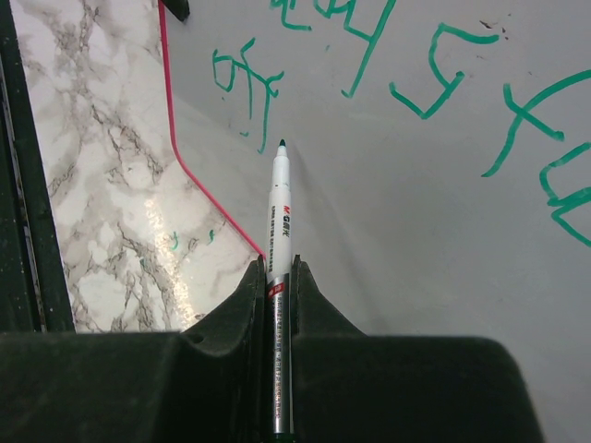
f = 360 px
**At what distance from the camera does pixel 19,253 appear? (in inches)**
13.9

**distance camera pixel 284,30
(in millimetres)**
175

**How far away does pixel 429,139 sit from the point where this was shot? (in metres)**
0.147

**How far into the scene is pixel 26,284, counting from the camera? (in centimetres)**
34.3

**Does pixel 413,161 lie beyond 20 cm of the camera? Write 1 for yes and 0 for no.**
0

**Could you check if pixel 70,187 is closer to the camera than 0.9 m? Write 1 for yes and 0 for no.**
1

